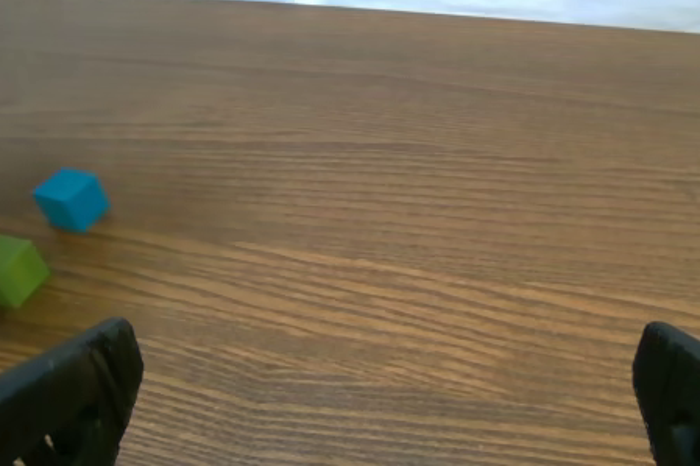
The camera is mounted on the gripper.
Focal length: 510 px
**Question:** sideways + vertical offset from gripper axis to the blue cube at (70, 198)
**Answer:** 19.0 cm left, 7.4 cm down

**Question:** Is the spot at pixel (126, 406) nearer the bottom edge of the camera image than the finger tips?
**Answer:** yes

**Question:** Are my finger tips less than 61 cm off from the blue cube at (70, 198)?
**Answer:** yes

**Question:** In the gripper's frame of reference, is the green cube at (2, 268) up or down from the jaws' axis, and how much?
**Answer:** 8.5 cm down

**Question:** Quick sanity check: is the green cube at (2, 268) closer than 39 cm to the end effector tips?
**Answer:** yes

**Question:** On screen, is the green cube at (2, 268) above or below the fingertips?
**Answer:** above

